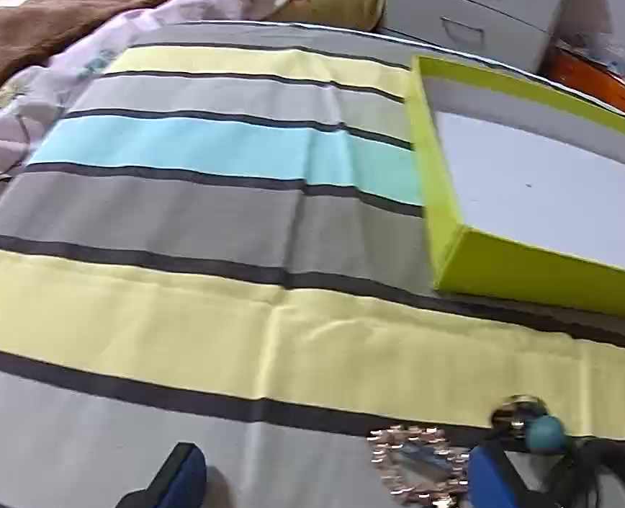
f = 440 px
Between the empty lime-green box at (594, 197) and the gold rhinestone clip at (417, 471), the one lying at greater depth is the empty lime-green box.
In the real scene, the empty lime-green box at (594, 197) and the spot at pixel (456, 142) are separated by 0.089 meters, point to point.
The camera sees the spot at pixel (463, 419) at a depth of 0.131 meters.
The spot at pixel (544, 436) sits 0.113 meters from the camera.
